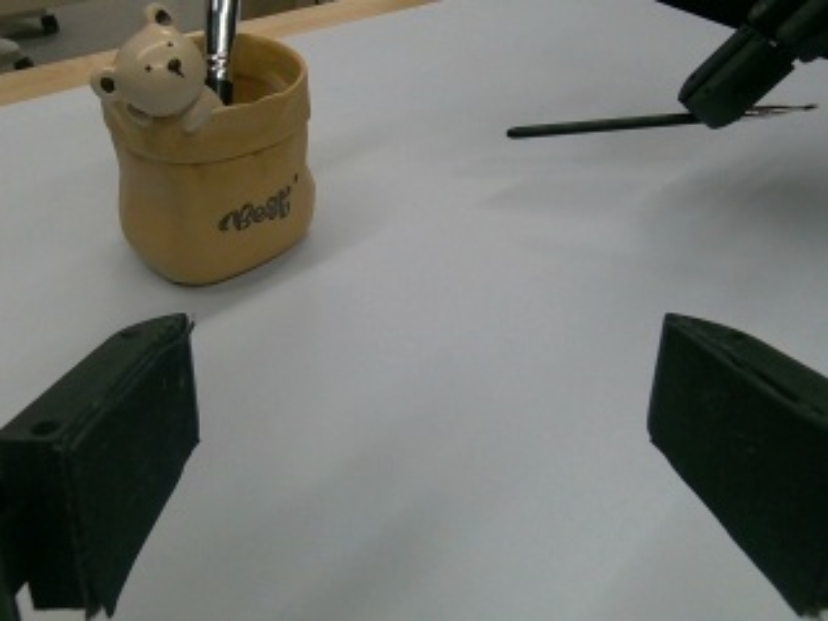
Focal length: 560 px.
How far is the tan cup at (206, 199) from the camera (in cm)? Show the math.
Actual size ≈ 9.2 cm
Opposite edges: (198, 45), (211, 283)
Size in pixels = sqrt((211 - 198)^2 + (283 - 45)^2) = 238 px
Distance from the camera = focal length * actual size / size in pixels = 560 * 9.2 / 238 = 21.6 cm
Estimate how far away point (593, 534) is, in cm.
17.7
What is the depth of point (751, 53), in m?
0.25
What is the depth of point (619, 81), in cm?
41.3
